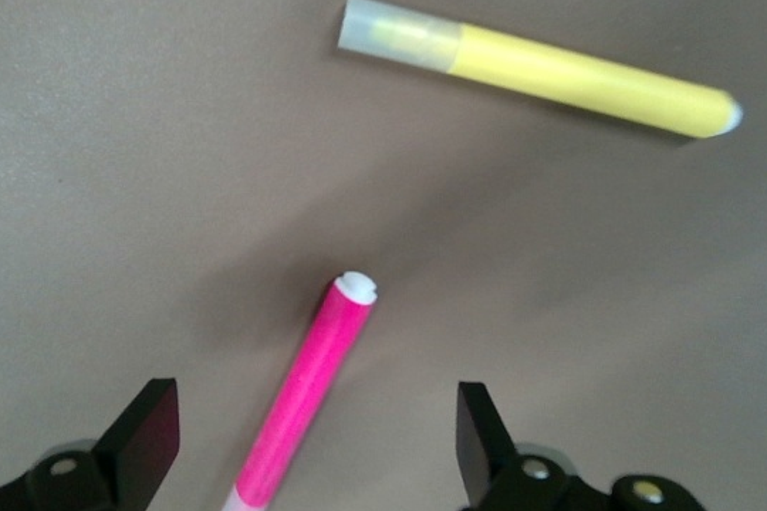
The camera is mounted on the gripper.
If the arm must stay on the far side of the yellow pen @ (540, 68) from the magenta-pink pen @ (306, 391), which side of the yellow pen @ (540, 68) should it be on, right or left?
right

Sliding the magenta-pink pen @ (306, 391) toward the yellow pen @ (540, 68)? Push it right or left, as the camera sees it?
right

